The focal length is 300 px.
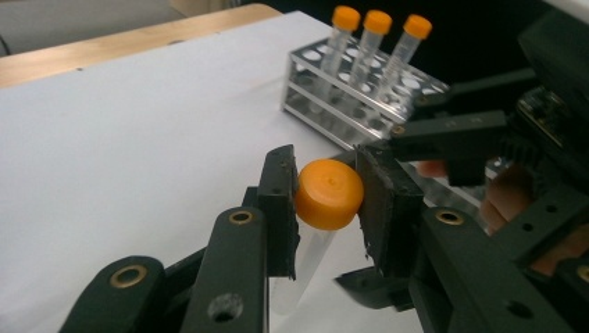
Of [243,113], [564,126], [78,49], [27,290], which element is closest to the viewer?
[564,126]

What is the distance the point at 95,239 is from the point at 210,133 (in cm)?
13.9

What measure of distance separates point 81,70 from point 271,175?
362 millimetres

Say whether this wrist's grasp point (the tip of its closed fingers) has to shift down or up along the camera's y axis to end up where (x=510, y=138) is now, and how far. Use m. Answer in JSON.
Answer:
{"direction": "up", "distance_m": 0.019}

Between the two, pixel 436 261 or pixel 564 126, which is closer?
pixel 436 261

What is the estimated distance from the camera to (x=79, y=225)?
8.56 inches

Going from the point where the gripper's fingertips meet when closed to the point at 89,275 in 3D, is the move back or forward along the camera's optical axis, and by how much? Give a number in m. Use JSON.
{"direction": "forward", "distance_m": 0.083}

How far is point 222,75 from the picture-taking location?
381 mm

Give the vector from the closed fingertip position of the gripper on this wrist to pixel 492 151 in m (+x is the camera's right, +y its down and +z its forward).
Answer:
(0.079, -0.013, 0.022)

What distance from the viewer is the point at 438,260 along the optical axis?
0.065 meters

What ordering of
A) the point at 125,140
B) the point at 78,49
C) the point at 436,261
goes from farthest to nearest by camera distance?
the point at 78,49, the point at 125,140, the point at 436,261

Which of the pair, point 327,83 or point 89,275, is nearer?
point 89,275

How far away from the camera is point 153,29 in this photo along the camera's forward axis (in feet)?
1.548

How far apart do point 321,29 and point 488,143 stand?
46.2cm

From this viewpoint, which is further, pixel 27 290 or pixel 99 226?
pixel 99 226

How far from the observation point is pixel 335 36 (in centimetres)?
26.4

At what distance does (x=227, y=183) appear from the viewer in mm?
267

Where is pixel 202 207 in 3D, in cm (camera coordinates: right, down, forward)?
(-7.4, 3.4, 24.6)

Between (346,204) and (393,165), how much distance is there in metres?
0.019

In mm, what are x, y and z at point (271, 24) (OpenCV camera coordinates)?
(-37, -242, 512)

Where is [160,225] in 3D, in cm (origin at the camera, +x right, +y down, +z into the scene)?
(-10.1, 4.5, 22.8)

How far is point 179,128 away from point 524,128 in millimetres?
278

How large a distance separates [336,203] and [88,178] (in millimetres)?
236

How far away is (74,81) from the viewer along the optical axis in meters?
0.324

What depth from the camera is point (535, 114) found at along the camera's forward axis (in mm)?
120

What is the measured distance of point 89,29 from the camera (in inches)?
65.68

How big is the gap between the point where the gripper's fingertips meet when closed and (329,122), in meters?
0.217
